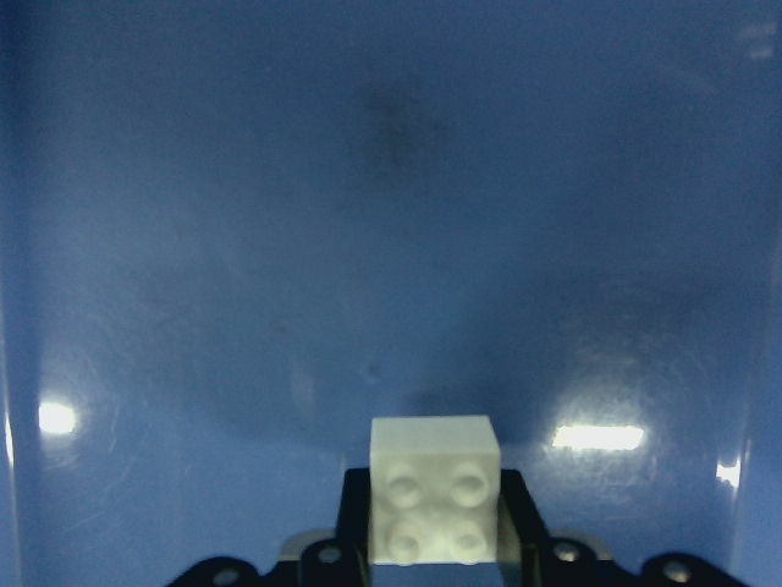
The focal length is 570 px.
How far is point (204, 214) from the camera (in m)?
0.16
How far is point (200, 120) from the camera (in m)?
0.15
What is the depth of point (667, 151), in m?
0.15
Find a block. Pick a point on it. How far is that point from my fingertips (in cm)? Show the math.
Where the fingertips would meet: at (438, 499), depth ≈ 16.0 cm
Block: at (433, 465), depth ≈ 13.9 cm
Forward = object depth - fingertip depth = 13.9 - 16.0 = -2.1 cm
Right of the fingertips ≈ -0.3 cm
Down from the fingertips ≈ -1.6 cm
Straight-line distance = √(forward² + right² + down²) = √((-2.1)² + (-0.3)² + (-1.6)²) = 2.7 cm
